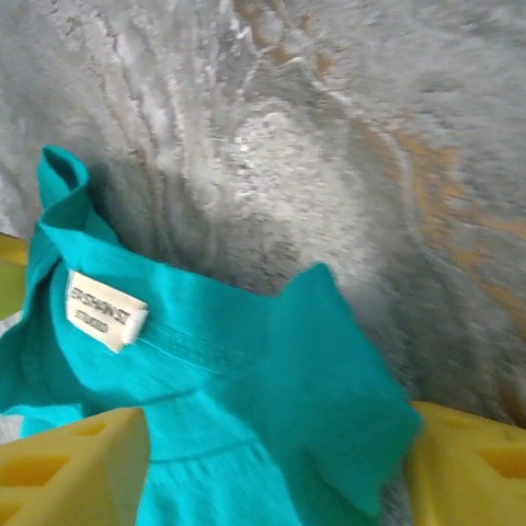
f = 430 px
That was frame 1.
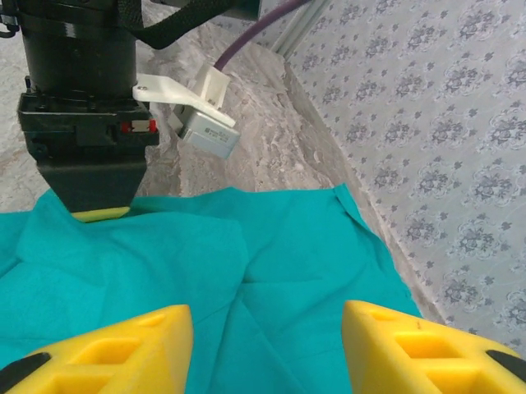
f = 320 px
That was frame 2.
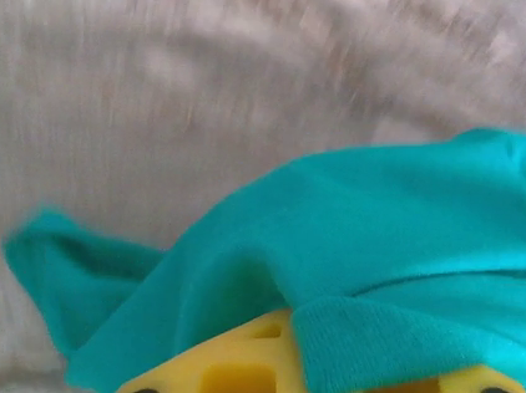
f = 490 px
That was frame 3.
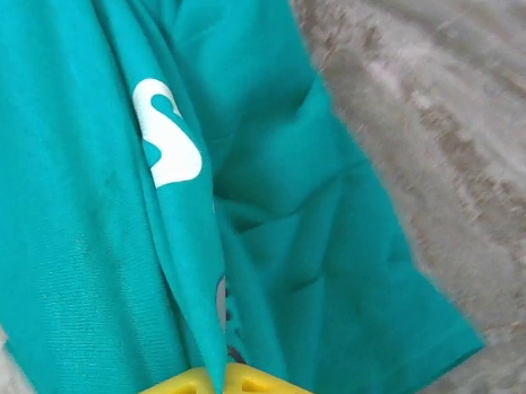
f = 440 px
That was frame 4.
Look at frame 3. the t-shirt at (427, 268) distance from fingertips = 0.027 metres
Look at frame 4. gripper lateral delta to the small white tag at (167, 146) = left 0.012 metres
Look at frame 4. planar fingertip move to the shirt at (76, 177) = left 0.036 metres / up 0.034 metres
